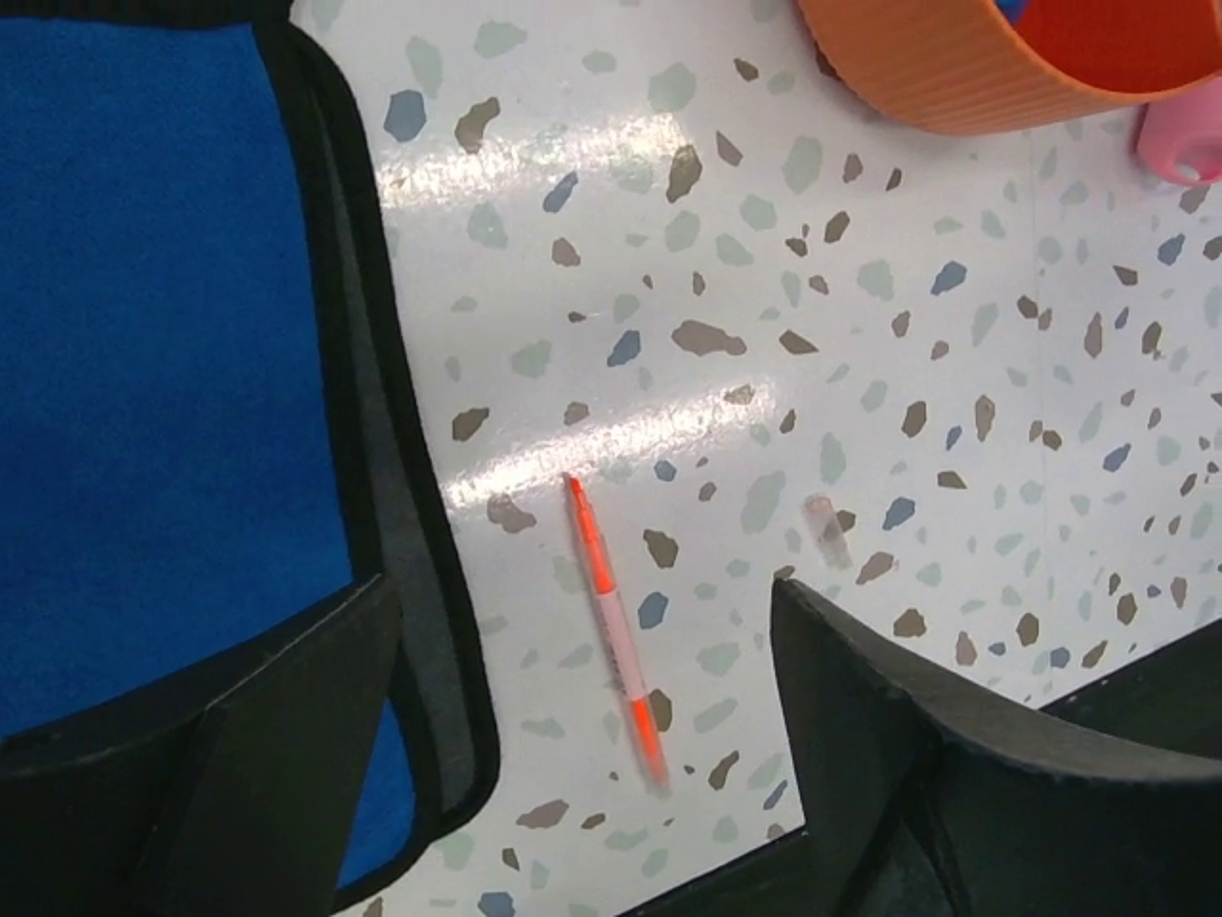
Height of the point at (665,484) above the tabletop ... 0.0 cm
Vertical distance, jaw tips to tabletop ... 12.3 cm
